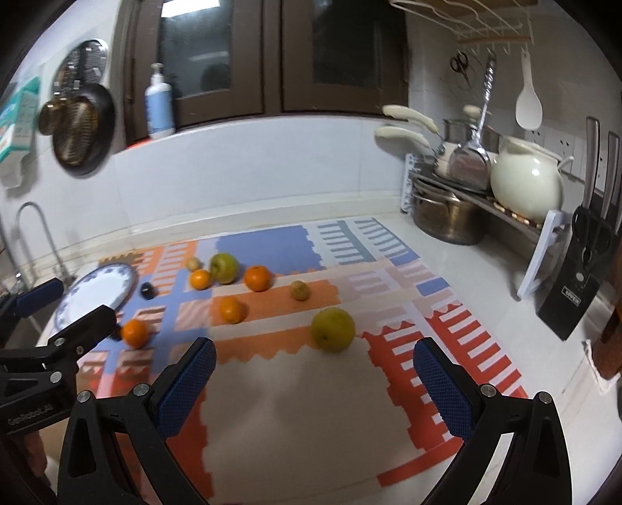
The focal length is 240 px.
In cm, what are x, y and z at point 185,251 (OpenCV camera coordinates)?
(-26.9, -3.3, 45.0)

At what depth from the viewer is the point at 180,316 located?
0.299m

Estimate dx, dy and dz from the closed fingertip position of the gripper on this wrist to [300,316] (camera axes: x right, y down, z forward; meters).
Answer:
(-0.019, 0.027, 0.176)

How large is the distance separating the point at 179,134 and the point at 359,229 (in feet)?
1.471

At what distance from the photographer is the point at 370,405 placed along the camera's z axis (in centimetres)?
19.9

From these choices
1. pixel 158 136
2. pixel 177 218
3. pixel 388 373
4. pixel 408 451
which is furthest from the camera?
pixel 177 218

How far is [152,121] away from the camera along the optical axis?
355 millimetres

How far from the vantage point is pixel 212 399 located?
0.202 meters

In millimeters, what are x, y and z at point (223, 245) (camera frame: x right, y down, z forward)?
(-186, -45, 467)

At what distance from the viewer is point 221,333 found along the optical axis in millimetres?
279

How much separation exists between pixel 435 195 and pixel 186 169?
0.536 metres

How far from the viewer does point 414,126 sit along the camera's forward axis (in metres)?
0.511

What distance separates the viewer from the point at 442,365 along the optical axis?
0.080m

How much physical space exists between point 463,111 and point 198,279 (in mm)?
631

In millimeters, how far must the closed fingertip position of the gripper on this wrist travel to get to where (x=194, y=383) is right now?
70

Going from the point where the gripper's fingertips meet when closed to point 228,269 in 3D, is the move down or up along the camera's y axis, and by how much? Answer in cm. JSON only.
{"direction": "up", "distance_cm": 3.4}

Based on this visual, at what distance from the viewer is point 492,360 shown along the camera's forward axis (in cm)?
21.9

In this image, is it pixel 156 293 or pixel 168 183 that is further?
pixel 168 183

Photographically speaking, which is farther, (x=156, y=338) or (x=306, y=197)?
(x=306, y=197)

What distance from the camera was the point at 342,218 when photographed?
57.3cm

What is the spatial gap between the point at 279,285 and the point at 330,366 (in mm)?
157

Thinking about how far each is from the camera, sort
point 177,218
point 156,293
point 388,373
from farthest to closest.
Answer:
point 177,218 → point 156,293 → point 388,373

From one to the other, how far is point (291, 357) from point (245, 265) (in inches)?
8.16

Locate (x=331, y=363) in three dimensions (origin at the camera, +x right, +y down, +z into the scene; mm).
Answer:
(18, 103, 244)

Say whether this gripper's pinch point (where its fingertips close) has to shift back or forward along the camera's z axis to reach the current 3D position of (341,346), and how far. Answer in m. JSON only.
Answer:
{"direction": "forward", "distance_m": 0.112}

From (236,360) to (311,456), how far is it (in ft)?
0.444

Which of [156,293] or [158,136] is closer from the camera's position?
[156,293]
